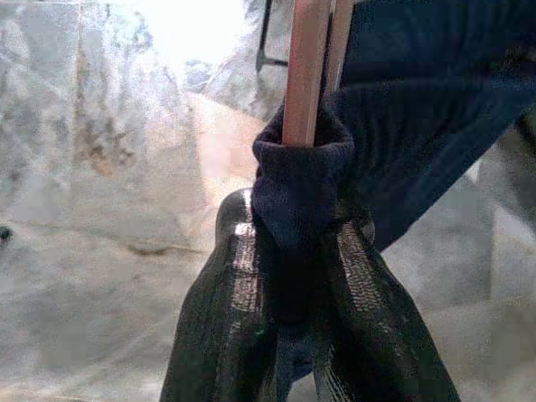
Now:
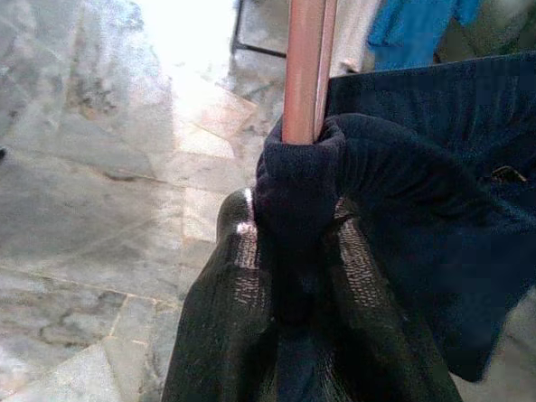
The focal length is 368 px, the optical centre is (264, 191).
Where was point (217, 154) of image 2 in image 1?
hidden
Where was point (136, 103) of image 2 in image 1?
[155, 146]
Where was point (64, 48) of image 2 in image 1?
[65, 80]
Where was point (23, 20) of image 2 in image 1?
[13, 47]
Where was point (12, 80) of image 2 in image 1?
[9, 131]
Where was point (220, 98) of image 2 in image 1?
[250, 131]
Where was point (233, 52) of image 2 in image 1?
[259, 69]
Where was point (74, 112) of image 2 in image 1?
[85, 167]
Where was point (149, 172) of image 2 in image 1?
[181, 239]
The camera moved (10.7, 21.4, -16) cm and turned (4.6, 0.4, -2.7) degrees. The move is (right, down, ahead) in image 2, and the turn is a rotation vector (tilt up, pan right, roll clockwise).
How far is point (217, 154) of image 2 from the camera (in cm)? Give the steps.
Same point in image 1: hidden, so can't triangulate
Estimated depth: about 104.5 cm
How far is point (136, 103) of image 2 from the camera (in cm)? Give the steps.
Same point in image 1: (155, 146)
Lens distortion: small
With the camera's turn undone = (155, 146) rotated by (-4.6, -0.4, 2.7) degrees = (155, 171)
Shift in y = 171 - 103 = 68 px
Pixels from centre = 171 - 191 = -20 px
Depth = (focal length * move down - pixels from centre * move ahead) / shift = (368 * 21.4 - (-20) * (-16)) / 68 = (7875.2 - 320) / 68 = 7555.2 / 68 = 111.1 cm
